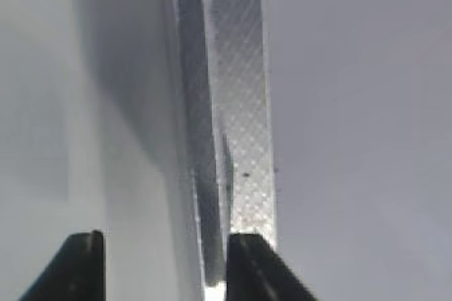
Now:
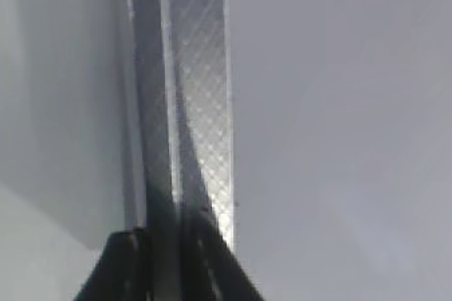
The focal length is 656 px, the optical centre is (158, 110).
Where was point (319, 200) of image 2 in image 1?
[350, 175]
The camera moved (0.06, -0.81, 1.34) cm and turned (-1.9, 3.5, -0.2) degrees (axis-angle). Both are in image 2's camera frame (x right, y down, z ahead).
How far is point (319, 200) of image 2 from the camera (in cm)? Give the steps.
Same point in image 1: (350, 175)
Lens distortion: small
With the camera's turn undone = (350, 175) rotated by (1.9, -3.5, 0.2) degrees = (307, 153)
Shift in y = 153 − 200 = -47 px
Pixels from centre = 153 − 110 = 43 px
Depth = (focal length × move down − pixels from centre × move ahead) ÷ shift = (656 × (-0.81) − 43 × 1.34) ÷ (-47) = (-531.36 − 57.62) ÷ (-47) = -588.98 ÷ (-47) = 12.5 cm
